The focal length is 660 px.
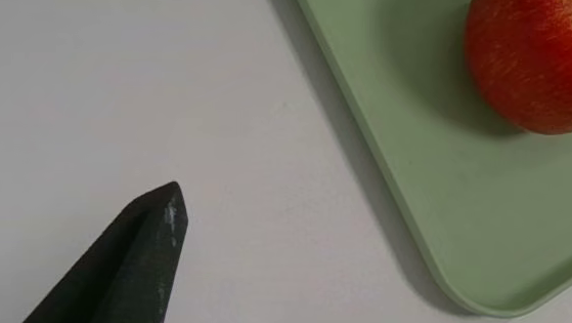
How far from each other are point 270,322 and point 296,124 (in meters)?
0.077

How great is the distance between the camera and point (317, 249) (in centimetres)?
25.5

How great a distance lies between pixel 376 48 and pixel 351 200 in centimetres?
6.6

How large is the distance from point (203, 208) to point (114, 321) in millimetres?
157

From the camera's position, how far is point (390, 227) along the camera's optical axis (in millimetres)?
264

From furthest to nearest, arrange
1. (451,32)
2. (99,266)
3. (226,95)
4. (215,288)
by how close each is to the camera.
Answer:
(451,32) > (226,95) > (215,288) > (99,266)

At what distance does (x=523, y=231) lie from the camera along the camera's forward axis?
0.275 meters

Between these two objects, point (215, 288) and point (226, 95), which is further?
point (226, 95)

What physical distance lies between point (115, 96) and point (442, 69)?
13.4 cm

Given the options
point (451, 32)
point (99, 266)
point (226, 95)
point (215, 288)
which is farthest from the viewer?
point (451, 32)

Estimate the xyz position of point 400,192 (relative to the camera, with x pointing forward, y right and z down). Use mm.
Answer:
(256, 45, 12)

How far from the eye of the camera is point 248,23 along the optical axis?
0.272 metres

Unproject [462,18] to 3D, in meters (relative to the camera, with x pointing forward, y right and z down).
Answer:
(0.296, 0.080, -0.064)

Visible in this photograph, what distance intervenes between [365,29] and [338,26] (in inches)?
0.49

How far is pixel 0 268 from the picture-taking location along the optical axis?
0.745ft

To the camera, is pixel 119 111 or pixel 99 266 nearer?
pixel 99 266

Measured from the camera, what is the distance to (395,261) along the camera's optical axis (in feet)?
0.855

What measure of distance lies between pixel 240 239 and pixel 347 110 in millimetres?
70

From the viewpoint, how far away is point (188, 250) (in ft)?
0.797

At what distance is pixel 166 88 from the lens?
0.841 ft

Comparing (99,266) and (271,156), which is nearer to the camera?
(99,266)

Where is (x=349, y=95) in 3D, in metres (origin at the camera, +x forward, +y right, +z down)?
(0.263, 0.026, -0.025)

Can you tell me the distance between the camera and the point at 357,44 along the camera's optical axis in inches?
10.93
